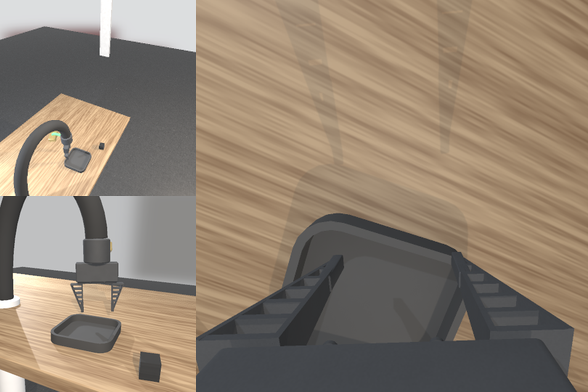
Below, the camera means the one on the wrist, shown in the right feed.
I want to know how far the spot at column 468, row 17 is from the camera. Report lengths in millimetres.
157 mm
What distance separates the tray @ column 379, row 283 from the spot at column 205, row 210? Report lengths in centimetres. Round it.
14 cm
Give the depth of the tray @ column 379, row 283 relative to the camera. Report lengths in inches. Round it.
8 in
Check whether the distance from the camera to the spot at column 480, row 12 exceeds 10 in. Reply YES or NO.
NO
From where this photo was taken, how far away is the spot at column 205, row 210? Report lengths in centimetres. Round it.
19 cm
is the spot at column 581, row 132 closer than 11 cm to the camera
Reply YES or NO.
NO
